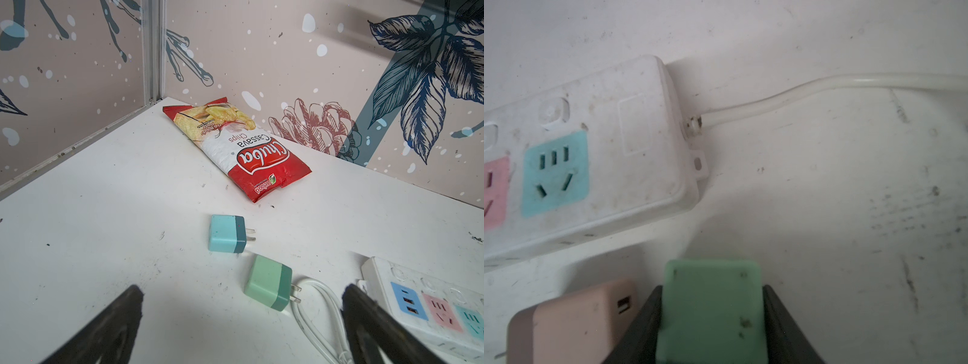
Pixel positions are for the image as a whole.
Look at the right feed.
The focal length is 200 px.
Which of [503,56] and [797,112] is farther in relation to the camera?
[503,56]

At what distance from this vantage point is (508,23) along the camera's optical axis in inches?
6.64

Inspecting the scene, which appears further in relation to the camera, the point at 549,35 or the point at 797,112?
the point at 549,35

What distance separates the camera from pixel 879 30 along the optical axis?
134 mm

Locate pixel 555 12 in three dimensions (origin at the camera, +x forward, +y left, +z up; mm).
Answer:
(166, 149, 138)

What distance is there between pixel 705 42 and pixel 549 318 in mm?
169

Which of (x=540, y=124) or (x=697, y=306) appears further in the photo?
(x=540, y=124)

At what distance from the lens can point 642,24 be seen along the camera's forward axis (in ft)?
0.51

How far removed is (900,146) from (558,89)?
0.610 ft

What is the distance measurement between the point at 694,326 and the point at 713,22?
17.4cm

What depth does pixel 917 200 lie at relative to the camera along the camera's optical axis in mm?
107

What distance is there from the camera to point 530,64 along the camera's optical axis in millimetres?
154

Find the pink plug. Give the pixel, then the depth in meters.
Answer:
[574,321], 0.080 meters

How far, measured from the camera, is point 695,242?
0.11m

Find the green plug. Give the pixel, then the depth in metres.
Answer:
[712, 308], 0.077 metres

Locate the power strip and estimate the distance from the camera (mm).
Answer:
[625, 176], 89 mm

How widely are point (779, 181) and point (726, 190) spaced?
0.03 m

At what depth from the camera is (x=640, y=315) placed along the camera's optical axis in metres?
0.07

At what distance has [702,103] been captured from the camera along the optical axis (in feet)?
0.43

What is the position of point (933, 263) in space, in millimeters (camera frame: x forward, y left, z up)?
(100, -94, -35)
